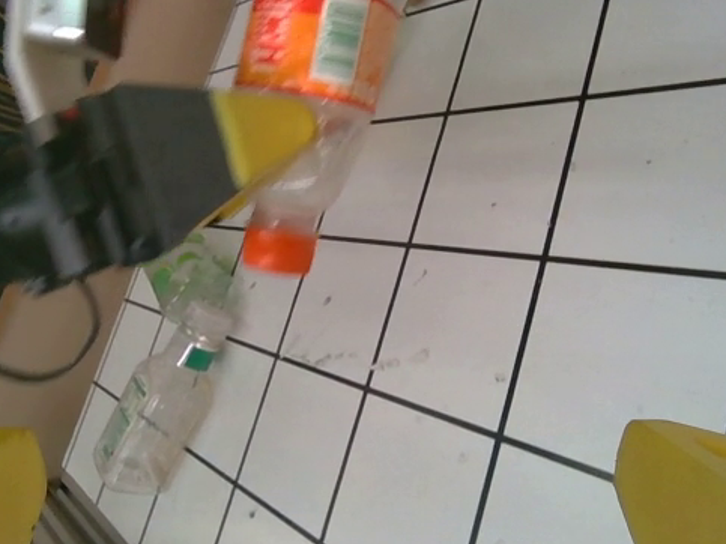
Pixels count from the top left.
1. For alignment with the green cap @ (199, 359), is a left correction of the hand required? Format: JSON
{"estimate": true}
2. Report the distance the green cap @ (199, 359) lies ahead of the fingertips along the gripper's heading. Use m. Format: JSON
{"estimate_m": 0.32}
